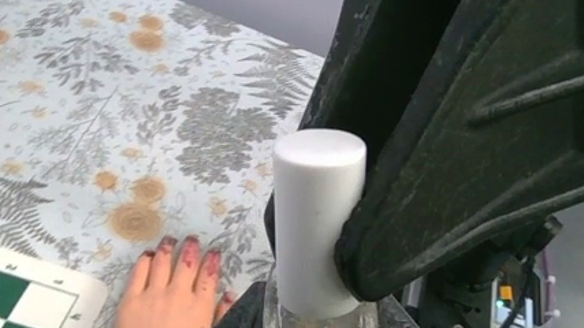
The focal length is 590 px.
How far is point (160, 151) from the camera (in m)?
0.587
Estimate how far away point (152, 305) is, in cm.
43.0
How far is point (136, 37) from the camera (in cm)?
69.3
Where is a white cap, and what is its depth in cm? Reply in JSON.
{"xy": [319, 155], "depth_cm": 9.4}
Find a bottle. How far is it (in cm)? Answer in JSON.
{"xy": [319, 325], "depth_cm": 10.7}
